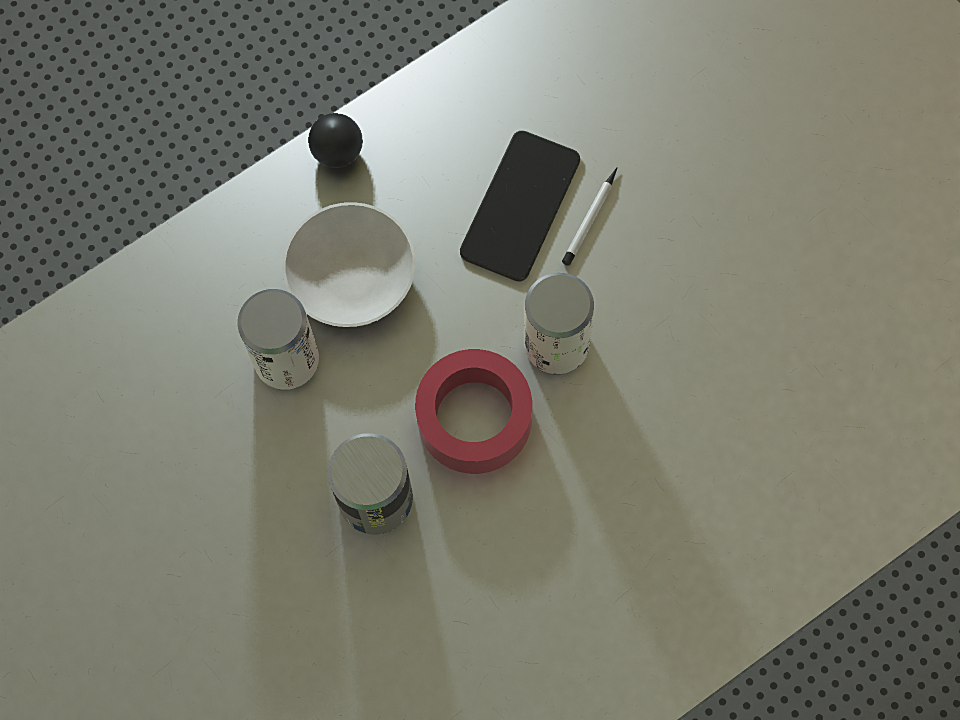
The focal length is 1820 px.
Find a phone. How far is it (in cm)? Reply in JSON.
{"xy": [520, 205], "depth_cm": 188.3}
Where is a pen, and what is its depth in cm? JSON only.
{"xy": [588, 220], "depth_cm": 187.5}
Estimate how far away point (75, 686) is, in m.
1.75
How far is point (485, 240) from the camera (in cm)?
187.2
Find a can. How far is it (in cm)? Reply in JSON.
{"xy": [371, 483], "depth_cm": 168.9}
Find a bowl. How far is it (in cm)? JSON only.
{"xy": [349, 264], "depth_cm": 187.1}
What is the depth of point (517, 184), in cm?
189.0
